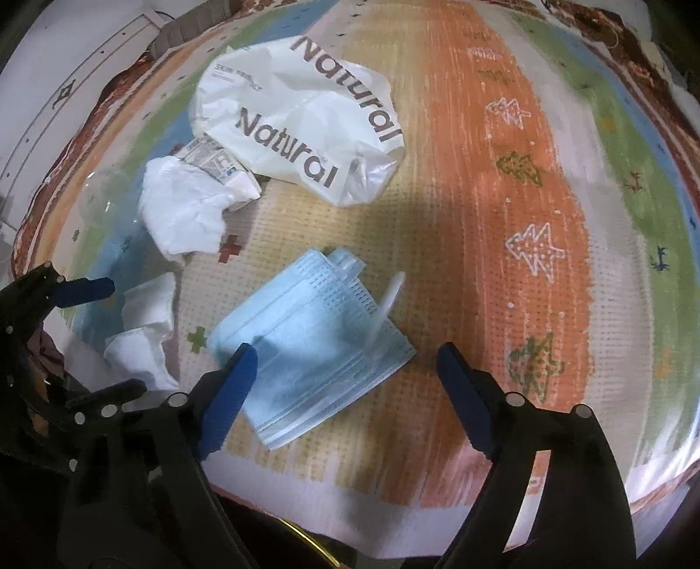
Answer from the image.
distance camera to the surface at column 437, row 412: 0.112 m.
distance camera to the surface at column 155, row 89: 0.365 m.
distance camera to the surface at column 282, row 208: 0.166 m.
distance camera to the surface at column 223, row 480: 0.116 m.
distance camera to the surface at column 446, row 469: 0.099 m.
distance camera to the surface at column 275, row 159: 0.145 m.
